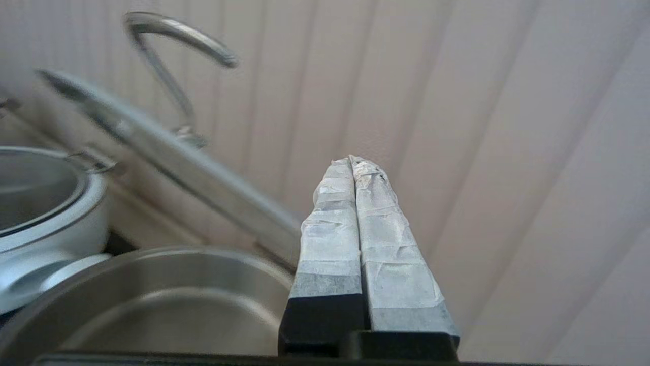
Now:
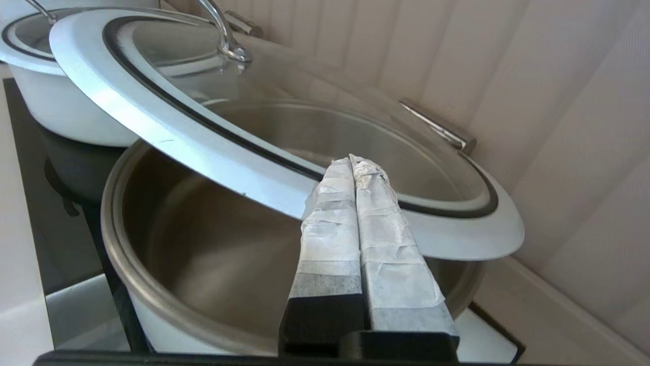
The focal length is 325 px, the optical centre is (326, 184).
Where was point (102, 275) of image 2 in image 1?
out of view
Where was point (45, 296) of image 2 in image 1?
out of view
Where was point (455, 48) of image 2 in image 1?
[296, 190]
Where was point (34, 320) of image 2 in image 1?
out of view
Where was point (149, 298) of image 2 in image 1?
out of view
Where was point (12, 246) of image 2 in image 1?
out of view
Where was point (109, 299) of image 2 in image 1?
out of view
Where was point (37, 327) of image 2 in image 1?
out of view
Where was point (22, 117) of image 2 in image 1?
out of view
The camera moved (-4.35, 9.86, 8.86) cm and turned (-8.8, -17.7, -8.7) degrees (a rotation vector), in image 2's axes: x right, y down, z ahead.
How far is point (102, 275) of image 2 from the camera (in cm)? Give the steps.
Match in image 1: out of view, so can't triangulate
Depth by eye ~ 30.3 cm
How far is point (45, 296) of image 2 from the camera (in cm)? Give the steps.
Match in image 1: out of view, so can't triangulate
Depth by eye ~ 28.0 cm
